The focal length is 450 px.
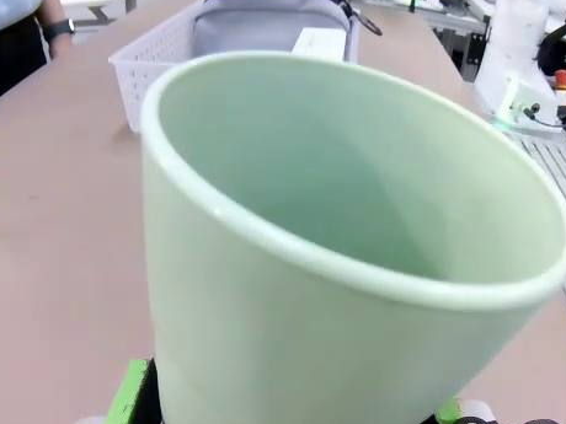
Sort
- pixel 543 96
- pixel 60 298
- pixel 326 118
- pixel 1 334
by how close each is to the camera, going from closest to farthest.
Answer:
pixel 326 118 < pixel 1 334 < pixel 60 298 < pixel 543 96

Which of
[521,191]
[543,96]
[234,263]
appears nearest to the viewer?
[234,263]

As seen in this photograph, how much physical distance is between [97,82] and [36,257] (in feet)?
0.98

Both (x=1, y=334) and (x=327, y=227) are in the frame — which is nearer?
(x=327, y=227)

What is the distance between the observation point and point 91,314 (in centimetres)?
23.7

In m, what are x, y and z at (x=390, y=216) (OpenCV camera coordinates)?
(0.029, 0.001, 0.119)

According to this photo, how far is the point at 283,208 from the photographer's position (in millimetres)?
121

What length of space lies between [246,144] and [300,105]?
1.7 centimetres

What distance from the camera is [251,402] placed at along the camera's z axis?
7.3 centimetres

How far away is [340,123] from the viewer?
0.11m

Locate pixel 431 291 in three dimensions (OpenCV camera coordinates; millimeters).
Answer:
(19, 10, 55)

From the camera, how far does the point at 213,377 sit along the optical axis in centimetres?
7.5

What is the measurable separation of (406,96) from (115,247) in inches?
9.18

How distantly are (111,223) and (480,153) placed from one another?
26.4cm

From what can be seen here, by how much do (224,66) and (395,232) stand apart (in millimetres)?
63

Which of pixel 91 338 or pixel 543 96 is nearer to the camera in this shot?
pixel 91 338

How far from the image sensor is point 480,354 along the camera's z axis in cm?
6.5

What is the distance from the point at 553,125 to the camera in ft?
2.34

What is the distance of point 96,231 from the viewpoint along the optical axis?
292mm

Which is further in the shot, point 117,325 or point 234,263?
point 117,325

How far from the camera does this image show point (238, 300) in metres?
0.06

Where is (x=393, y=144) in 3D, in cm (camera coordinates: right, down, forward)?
(2.8, -1.7, 11.1)

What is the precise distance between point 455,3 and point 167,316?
2.15 meters
